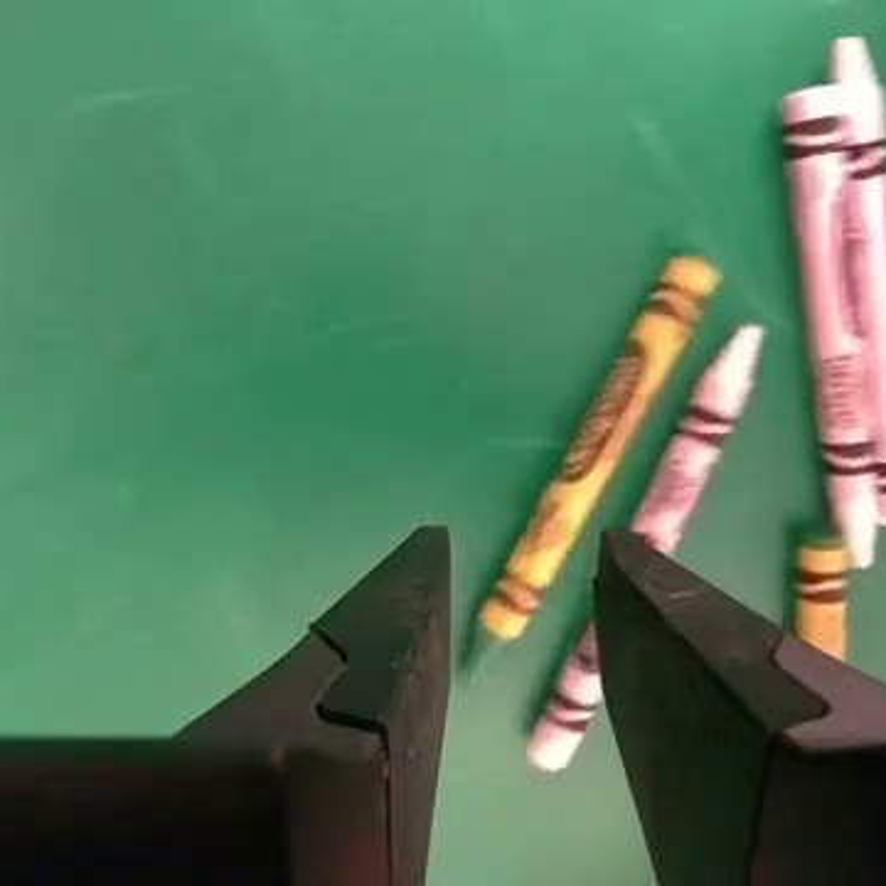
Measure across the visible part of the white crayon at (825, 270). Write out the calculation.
True size ≈ 8.6 cm
Edges: (813, 87), (845, 543)
Apparent size = √((845 - 813)² + (543 - 87)²) = 457 px
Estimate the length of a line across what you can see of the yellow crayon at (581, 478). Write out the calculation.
True size ≈ 8.1 cm
Edges: (495, 636), (700, 260)
Apparent size = √((700 - 495)² + (636 - 260)²) = 428 px
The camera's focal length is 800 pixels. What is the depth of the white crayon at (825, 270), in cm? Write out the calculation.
Distance from the camera = focal length × true size / apparent size = 800 × 8.6 / 457 = 15.1 cm
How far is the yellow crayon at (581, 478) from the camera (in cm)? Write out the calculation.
Distance from the camera = focal length × true size / apparent size = 800 × 8.1 / 428 = 15.1 cm
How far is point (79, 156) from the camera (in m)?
0.136
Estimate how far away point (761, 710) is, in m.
0.063
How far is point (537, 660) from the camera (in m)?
0.160
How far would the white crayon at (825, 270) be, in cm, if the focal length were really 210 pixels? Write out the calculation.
Distance from the camera = focal length × true size / apparent size = 210 × 8.6 / 457 = 4.0 cm
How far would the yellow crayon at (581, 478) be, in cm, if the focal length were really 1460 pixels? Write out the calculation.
Distance from the camera = focal length × true size / apparent size = 1460 × 8.1 / 428 = 27.6 cm
